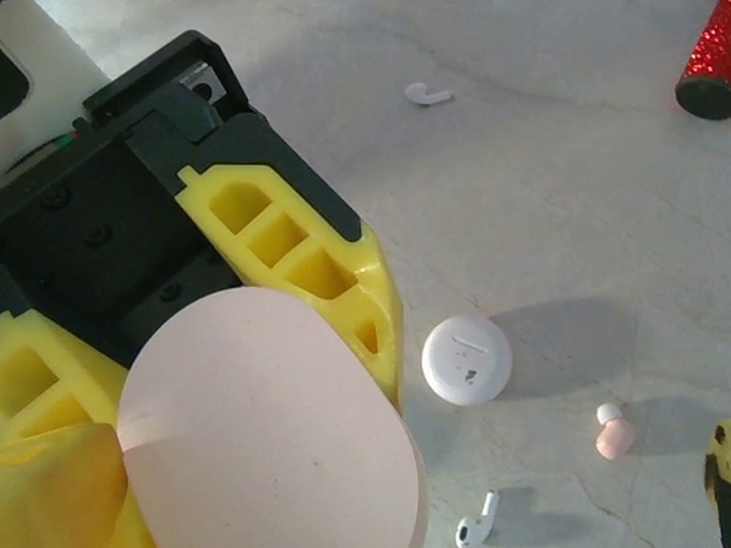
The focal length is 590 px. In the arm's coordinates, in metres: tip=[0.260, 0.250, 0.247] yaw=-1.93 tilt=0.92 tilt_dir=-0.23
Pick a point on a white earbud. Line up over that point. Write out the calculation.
White earbud: at (473, 530)
Going straight down, the gripper lands at: (413, 455)
Gap right in the picture ≈ -0.008 m (measured in the arm's xy plane; from this camera angle, the point appears right of the landing spot)
Gap up in the picture ≈ -0.014 m
Picture right, in the arm's axes = (cos(yaw), sin(yaw)) = (cos(-1.93), sin(-1.93)) = (-0.352, -0.936)
Picture up, in the arm's axes = (-sin(yaw), cos(yaw)) = (0.936, -0.352)
Move = gap right * picture right + gap up * picture up = -0.008 * (-0.352, -0.936) + (-0.014) * (0.936, -0.352) = (-0.010, 0.012) m
Goal = tip + move = (0.260, 0.250) + (-0.010, 0.012) = (0.250, 0.262) m
Length of the move = sqrt((-0.010)^2 + 0.012^2) = 0.016 m
Lined up before moving (within 0.02 m)? 0.016 < 0.02, so yes
